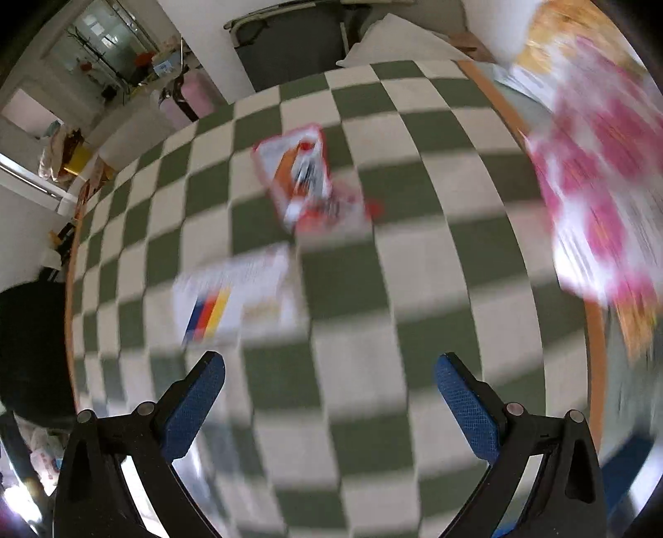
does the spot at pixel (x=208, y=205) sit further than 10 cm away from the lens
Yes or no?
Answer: yes
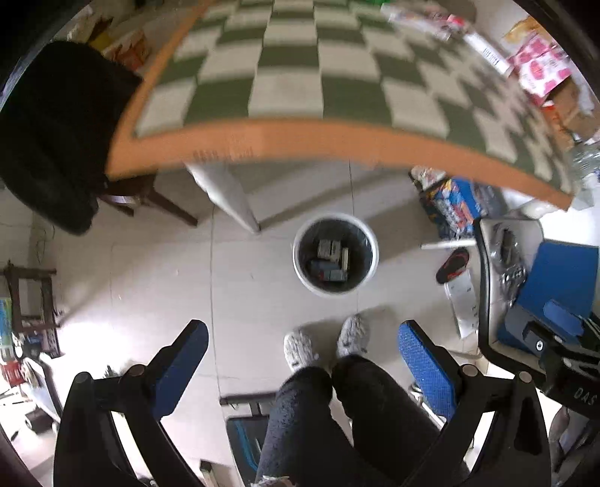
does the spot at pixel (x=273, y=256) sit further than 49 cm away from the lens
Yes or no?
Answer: yes
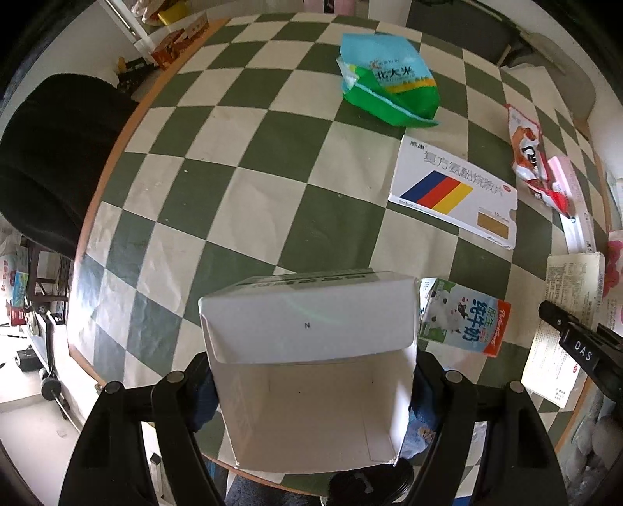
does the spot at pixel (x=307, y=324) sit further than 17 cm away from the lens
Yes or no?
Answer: no
